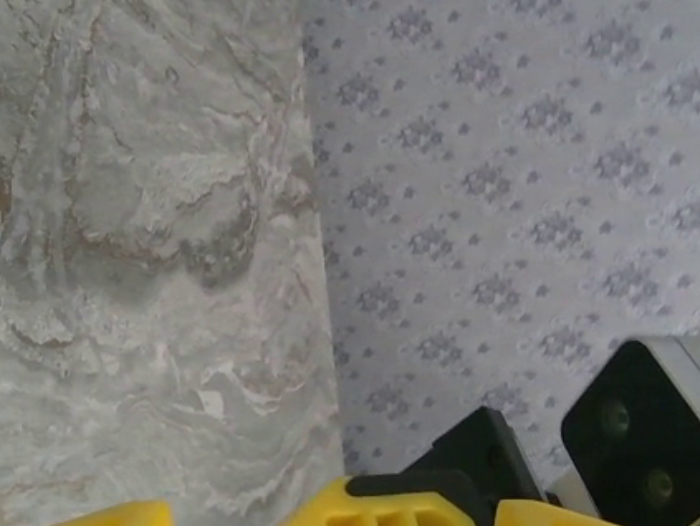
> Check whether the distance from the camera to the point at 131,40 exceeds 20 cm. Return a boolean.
True
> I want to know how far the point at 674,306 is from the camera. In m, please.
0.591
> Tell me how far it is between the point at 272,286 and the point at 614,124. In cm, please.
34.4
